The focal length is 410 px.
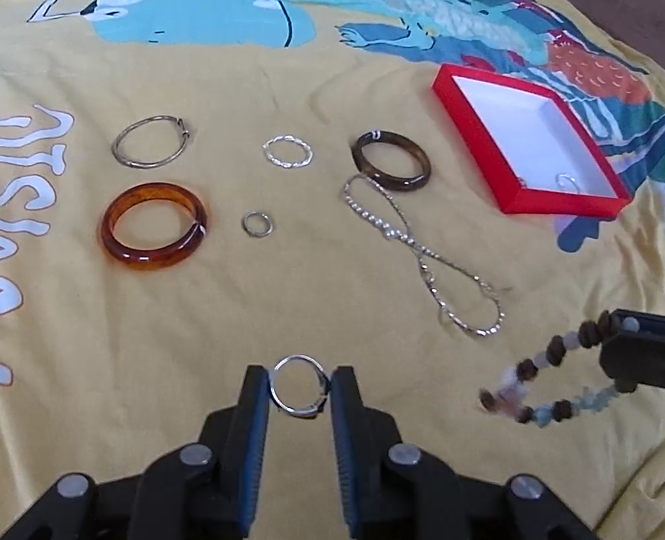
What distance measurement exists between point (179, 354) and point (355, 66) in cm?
39.9

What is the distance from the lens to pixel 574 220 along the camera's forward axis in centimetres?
38.3

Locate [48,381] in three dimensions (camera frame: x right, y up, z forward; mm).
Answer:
(-153, -61, 175)

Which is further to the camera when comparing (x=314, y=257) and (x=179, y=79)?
(x=179, y=79)

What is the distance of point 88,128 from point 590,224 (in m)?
0.523

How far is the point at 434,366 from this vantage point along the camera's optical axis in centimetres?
24.7

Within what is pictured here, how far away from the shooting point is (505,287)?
30.1 centimetres

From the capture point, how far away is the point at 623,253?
0.378m

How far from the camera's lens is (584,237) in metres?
0.370

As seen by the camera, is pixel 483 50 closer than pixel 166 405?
No

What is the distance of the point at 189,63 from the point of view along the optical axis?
389mm

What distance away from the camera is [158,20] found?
450 millimetres

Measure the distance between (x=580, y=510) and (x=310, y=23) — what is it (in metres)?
0.646

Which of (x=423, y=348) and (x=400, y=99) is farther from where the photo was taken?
(x=400, y=99)

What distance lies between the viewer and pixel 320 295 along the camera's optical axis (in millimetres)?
260

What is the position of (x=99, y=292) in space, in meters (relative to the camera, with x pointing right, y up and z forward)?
(-0.142, -0.013, 0.219)

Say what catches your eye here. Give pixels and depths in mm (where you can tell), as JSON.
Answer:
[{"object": "amber bangle", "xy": [153, 232]}, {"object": "silver chain necklace", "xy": [423, 255]}, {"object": "red box", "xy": [527, 148], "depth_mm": 442}, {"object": "bracelet", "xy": [547, 378]}, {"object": "small silver ring", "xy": [300, 387]}, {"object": "thin metal hoop", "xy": [150, 141]}]

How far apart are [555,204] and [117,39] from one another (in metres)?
0.550
